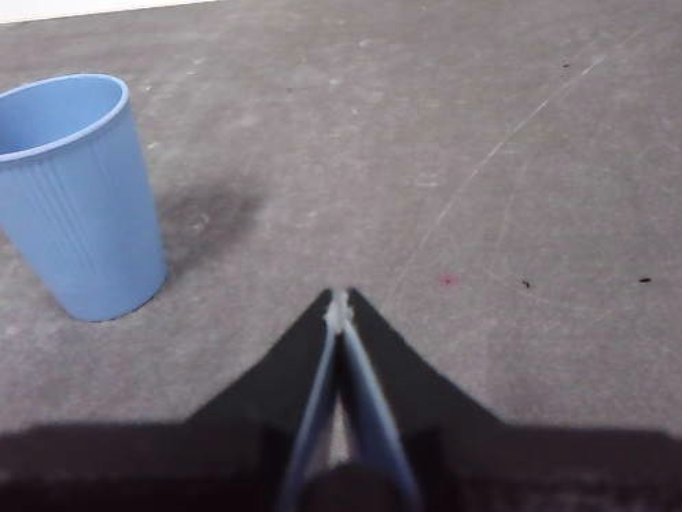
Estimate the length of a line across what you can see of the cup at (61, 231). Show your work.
True size ≈ 12.1 cm
Endpoints: (27, 84), (82, 319)
Size in pixels = √((82 − 27)² + (319 − 84)²) = 241 px
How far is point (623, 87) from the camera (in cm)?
43.1
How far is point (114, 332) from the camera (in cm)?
30.9
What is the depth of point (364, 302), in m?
0.123
